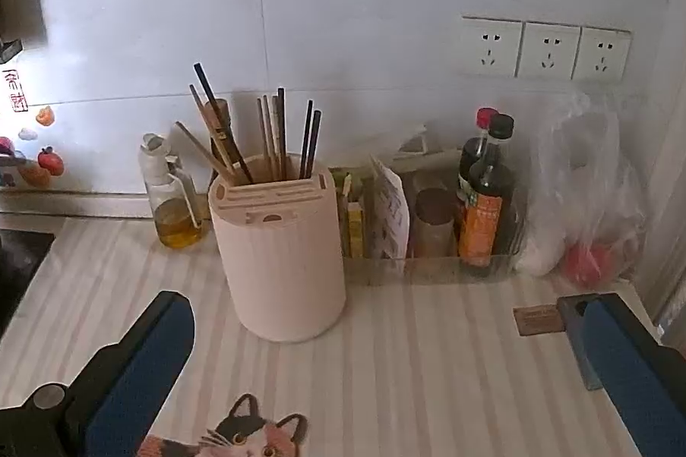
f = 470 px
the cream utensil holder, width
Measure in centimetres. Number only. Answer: 13.0
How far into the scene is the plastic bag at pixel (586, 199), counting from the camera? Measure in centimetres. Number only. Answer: 55.0
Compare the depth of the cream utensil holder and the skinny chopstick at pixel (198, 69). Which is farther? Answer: skinny chopstick
